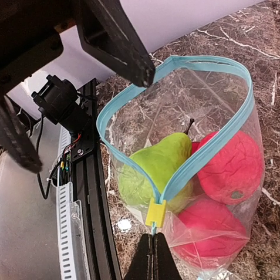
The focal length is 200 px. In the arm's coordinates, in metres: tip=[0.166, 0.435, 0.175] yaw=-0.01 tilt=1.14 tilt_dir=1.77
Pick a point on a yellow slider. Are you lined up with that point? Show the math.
Yellow slider: pixel (156, 214)
Going straight down, the gripper lands at: (190, 252)
Error right in the image: about 0.006 m (as if seen from straight overhead; perspective puts the point's pixel left of the landing spot)
Error up in the image: about 0.012 m
Image right, in the arm's axes = (cos(yaw), sin(yaw)) = (cos(-0.01), sin(-0.01)) = (1.000, -0.010)
Image up, in the arm's axes = (-sin(yaw), cos(yaw)) = (0.010, 1.000)
Move = error right * image right + error up * image up = 0.006 * (1.000, -0.010) + 0.012 * (0.010, 1.000) = (0.006, 0.012) m
Target = tip + move = (0.166, 0.435) + (0.006, 0.012) = (0.172, 0.447) m
Length of the move = sqrt(0.006^2 + 0.012^2) = 0.013 m
Lined up (within 0.02 m)? 0.013 < 0.02, so yes
